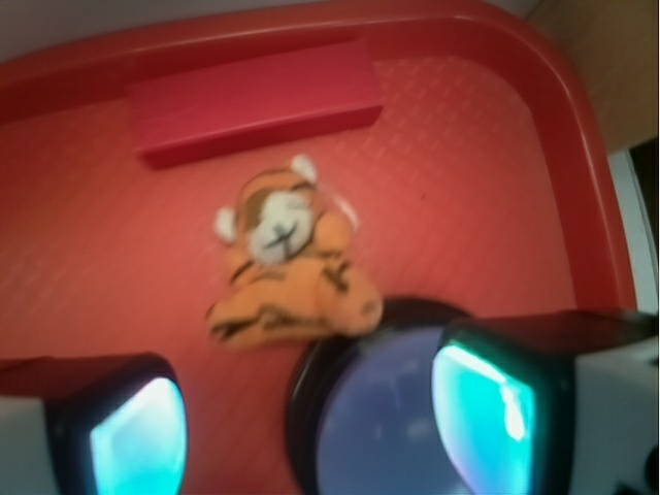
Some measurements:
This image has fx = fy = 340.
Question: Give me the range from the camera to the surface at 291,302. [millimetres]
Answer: The depth is 97 millimetres.

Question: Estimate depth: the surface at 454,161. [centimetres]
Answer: 13.7 centimetres, roughly.

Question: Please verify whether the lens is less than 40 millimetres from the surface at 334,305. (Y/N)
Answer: N

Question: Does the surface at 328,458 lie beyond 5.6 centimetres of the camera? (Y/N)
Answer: Y

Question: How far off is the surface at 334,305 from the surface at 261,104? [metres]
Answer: Somewhere around 0.077 metres.

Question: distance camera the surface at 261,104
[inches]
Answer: It's roughly 4.7 inches from the lens.

